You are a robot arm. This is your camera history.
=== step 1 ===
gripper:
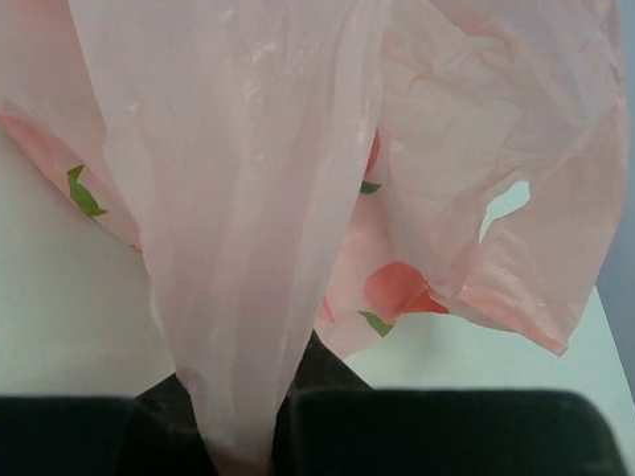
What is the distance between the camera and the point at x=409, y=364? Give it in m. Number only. 0.385
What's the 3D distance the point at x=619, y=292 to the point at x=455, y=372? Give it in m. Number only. 0.339
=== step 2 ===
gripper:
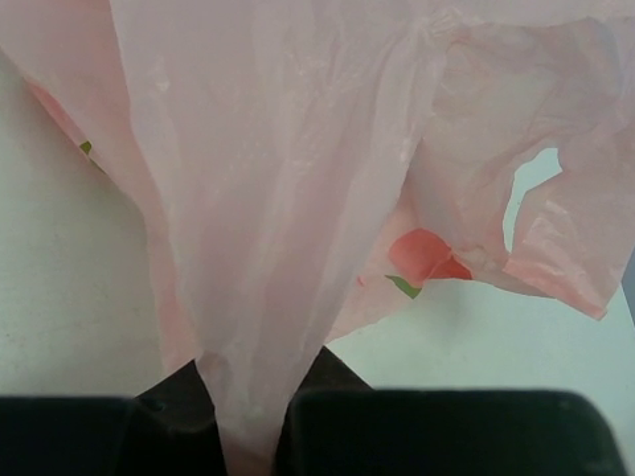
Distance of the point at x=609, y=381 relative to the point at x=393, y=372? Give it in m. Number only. 0.318
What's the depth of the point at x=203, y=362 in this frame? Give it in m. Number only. 0.094
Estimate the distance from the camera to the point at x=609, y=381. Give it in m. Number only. 0.538
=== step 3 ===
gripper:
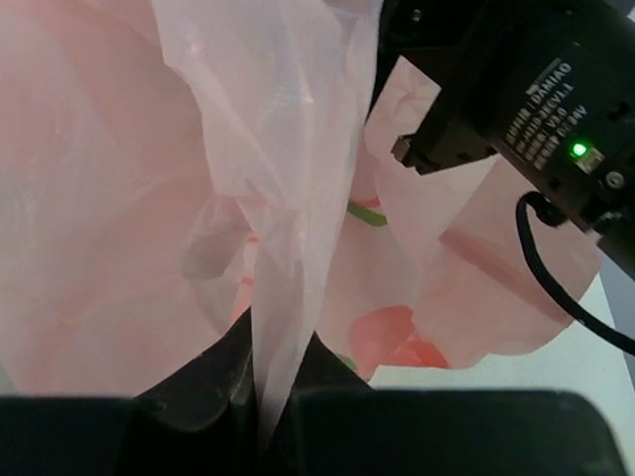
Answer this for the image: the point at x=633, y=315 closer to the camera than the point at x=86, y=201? Nope
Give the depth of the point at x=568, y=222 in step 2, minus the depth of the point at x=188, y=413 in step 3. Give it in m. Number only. 0.210
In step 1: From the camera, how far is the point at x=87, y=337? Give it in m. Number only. 0.248
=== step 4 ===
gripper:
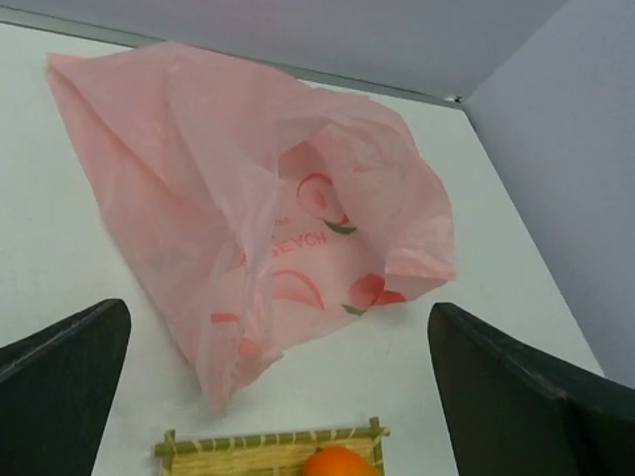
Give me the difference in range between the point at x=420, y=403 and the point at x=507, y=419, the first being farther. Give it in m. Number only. 0.458
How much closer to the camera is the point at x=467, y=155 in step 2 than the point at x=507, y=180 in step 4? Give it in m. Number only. 0.621
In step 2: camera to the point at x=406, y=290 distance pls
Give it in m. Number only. 0.363
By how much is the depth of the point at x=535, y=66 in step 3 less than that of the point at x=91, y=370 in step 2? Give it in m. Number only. 0.070
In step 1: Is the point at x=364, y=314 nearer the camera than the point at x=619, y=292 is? Yep
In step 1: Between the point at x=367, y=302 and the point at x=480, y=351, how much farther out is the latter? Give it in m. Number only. 0.097
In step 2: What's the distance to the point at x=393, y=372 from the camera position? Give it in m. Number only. 0.350
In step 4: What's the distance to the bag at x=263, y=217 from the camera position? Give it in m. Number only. 0.368
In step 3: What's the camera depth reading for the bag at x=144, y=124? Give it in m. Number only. 0.267
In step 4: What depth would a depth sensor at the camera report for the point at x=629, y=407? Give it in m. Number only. 0.069
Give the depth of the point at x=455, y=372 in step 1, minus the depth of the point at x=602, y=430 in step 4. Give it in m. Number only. 0.350
